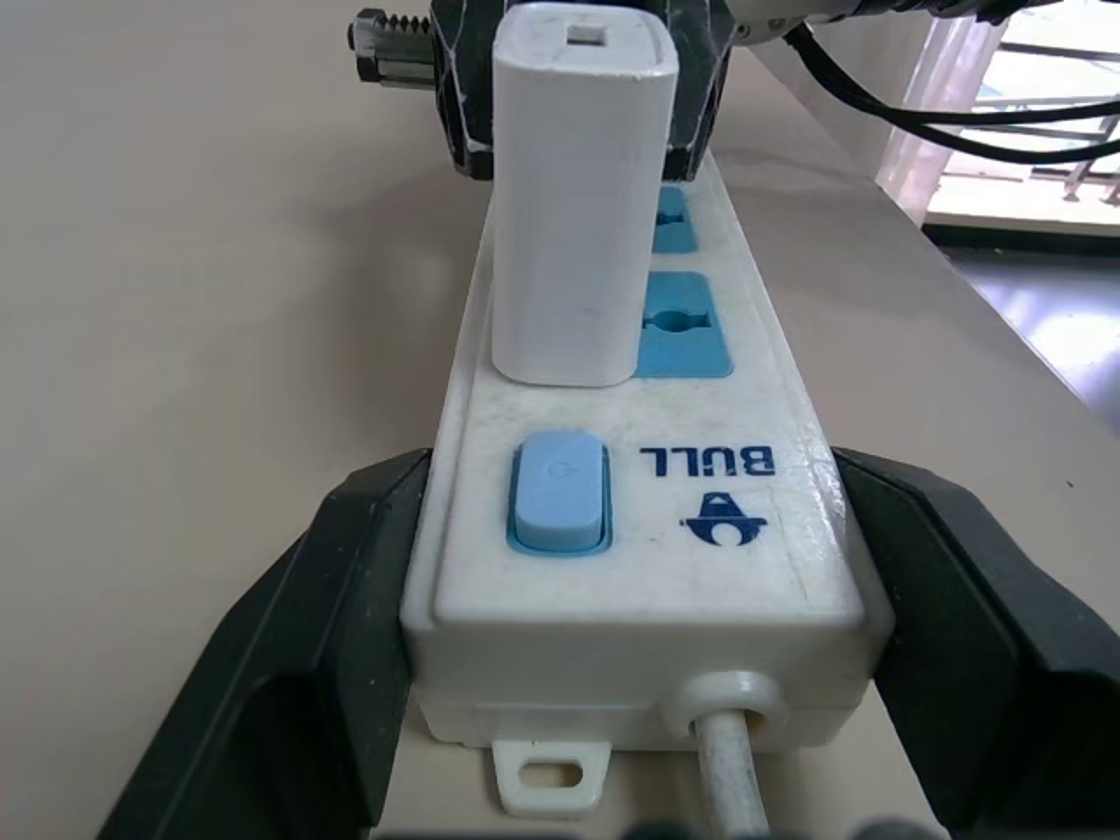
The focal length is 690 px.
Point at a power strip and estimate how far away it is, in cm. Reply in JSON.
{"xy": [728, 594], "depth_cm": 7.9}
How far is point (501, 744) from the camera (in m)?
0.094
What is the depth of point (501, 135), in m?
0.083
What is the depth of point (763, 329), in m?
0.121
